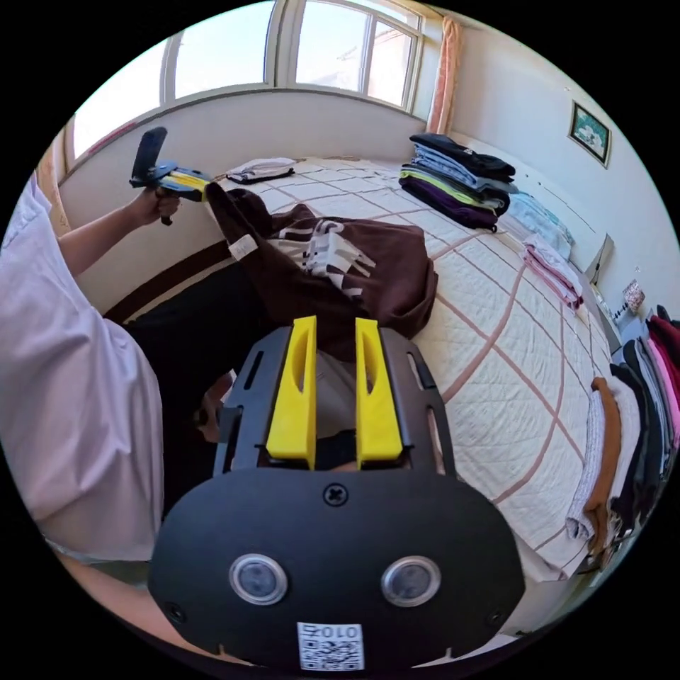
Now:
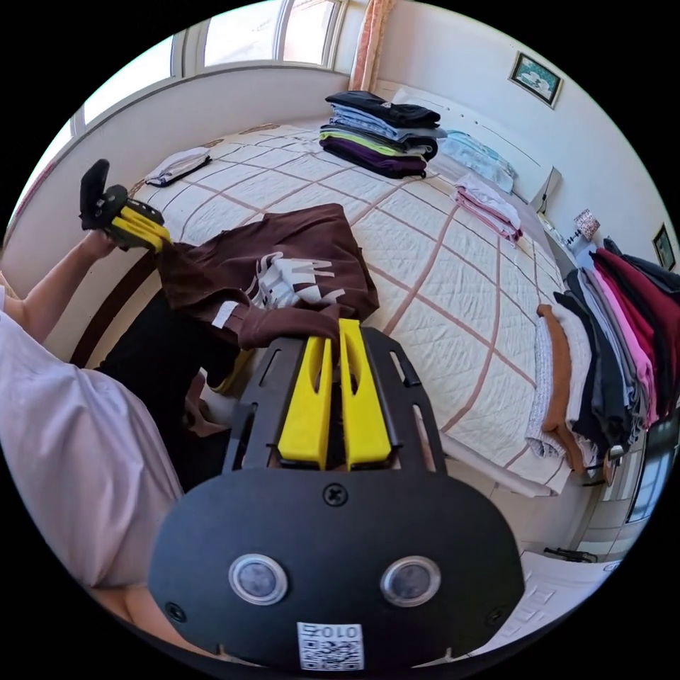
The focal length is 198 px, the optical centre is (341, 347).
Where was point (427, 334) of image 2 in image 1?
[501, 391]
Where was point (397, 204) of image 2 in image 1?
[473, 251]
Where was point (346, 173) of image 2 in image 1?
[424, 213]
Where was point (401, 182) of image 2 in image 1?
[475, 232]
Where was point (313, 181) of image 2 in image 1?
[393, 213]
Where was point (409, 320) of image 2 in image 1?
[485, 372]
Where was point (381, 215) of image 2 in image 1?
[459, 258]
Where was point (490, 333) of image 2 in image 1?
[555, 401]
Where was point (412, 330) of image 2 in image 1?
[487, 383]
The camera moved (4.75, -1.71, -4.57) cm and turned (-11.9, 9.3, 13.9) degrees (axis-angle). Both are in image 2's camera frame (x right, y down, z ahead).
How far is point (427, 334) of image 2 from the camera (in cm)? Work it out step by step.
In image 1: (501, 391)
Lens distortion: too large to triangulate
Estimated depth ≈ 29.8 cm
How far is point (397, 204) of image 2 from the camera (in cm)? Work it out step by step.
In image 1: (473, 251)
Lens distortion: too large to triangulate
Estimated depth ≈ 42.8 cm
